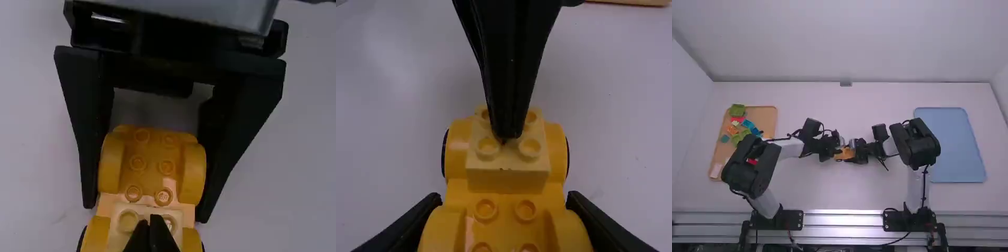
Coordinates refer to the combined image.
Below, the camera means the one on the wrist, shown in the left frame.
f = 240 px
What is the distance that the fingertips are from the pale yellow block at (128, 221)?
1.6 cm
